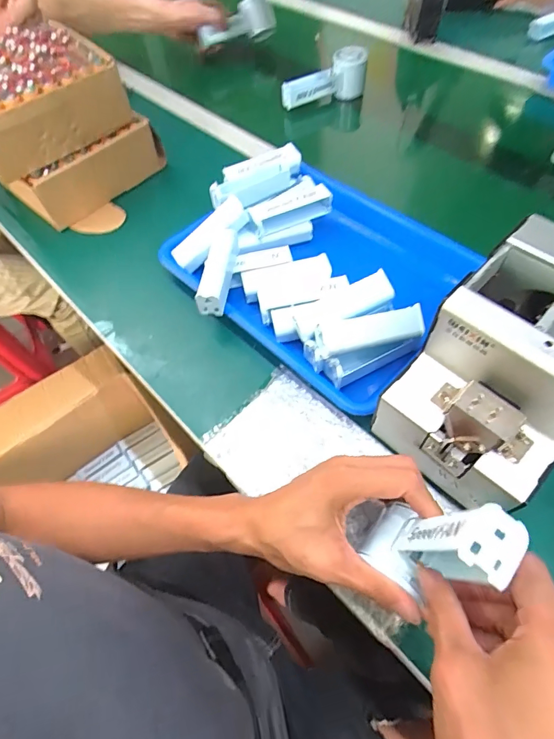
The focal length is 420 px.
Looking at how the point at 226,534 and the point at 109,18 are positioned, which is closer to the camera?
the point at 226,534

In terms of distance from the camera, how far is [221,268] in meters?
0.455

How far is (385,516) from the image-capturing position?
0.323 m

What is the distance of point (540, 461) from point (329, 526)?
0.158 m

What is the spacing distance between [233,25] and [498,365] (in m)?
0.812

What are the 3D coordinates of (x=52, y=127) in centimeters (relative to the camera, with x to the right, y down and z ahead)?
(-28.0, -30.0, 51.6)

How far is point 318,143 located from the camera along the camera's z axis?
0.789 meters

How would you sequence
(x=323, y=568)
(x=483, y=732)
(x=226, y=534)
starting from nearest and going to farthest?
(x=483, y=732) < (x=323, y=568) < (x=226, y=534)

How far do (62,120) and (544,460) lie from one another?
62.8 centimetres

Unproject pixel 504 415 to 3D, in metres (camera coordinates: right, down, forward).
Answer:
(0.159, 0.032, 0.291)

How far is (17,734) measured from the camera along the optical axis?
0.162 metres

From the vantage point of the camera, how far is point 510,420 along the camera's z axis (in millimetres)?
289

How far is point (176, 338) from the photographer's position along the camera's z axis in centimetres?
47.8

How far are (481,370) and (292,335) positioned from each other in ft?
0.627

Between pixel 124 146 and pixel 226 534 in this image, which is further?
pixel 124 146

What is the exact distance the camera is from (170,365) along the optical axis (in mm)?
462

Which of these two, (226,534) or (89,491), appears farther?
(89,491)

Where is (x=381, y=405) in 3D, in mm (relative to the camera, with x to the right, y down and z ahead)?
(86, 30, 343)

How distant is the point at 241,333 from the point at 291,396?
97 millimetres

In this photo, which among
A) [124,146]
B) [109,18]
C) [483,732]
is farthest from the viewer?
[109,18]

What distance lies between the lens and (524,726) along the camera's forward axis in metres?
0.171

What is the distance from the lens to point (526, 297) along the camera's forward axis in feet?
1.141

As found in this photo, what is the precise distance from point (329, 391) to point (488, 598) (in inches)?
8.37
